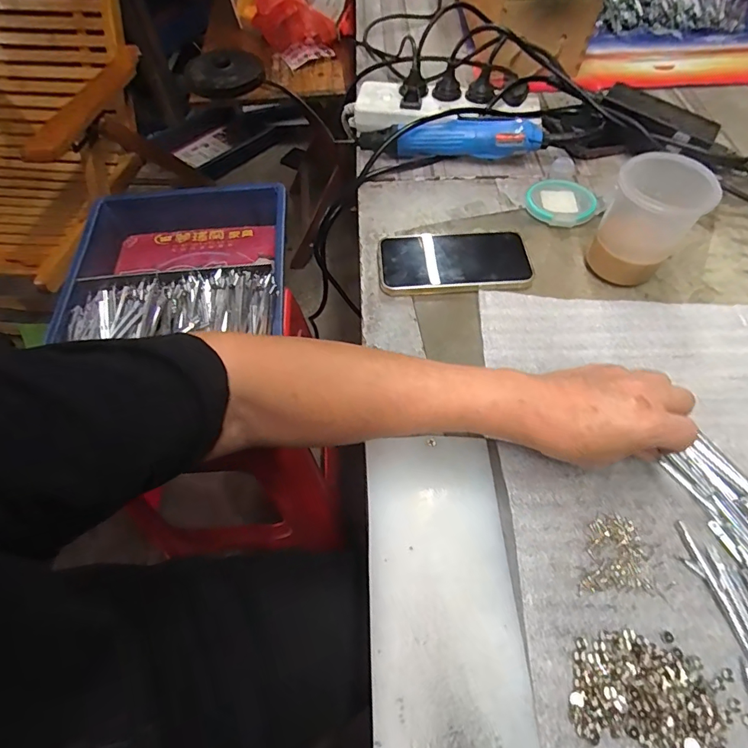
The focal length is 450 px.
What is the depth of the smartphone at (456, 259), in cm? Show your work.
Edges: (378, 267), (527, 256)
True size across the view ≈ 15.0 cm
Size in pixels = √((527 - 378)² + (267 - 256)²) = 149 px
Distance = focal length · true size / size in pixels = 450 · 15.0 / 149 = 45.3 cm
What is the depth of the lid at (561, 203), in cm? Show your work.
Edges: (524, 200), (599, 206)
True size across the view ≈ 8.4 cm
Size in pixels = √((599 - 524)² + (206 - 200)²) = 75 px
Distance = focal length · true size / size in pixels = 450 · 8.4 / 75 = 50.4 cm
